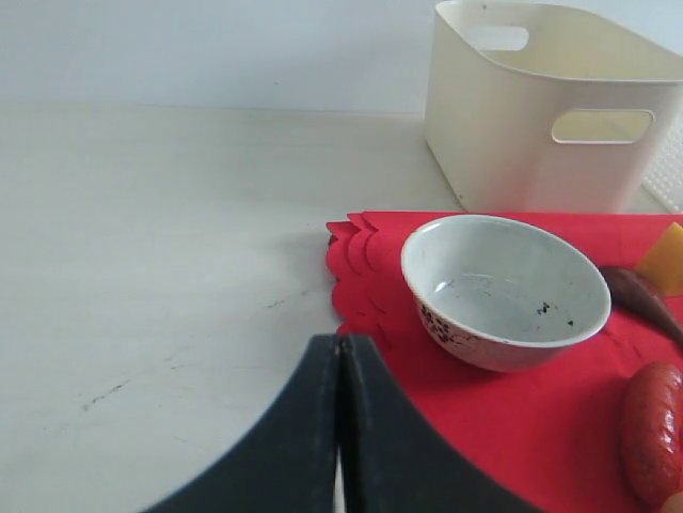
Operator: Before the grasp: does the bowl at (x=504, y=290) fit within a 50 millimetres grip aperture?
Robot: No
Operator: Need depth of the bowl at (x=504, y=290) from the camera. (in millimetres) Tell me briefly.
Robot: The depth of the bowl at (x=504, y=290) is 372 millimetres.
